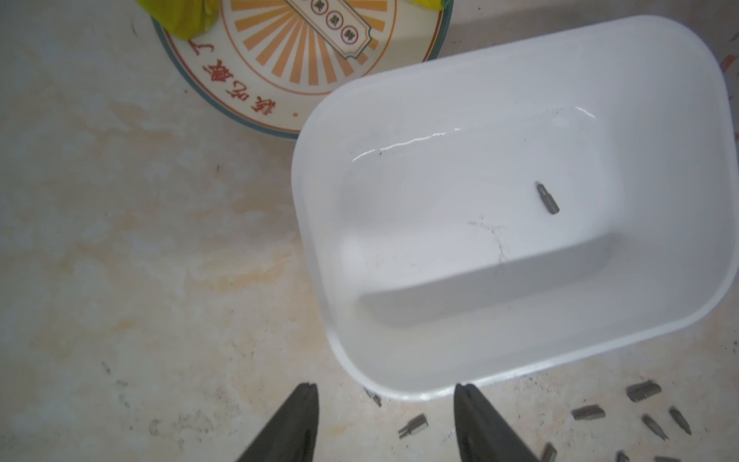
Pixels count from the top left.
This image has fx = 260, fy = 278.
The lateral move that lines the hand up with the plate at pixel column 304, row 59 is 5.1 cm left.
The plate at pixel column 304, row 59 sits 18.6 cm from the camera.
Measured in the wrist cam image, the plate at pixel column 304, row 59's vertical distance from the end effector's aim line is 11.3 cm up.
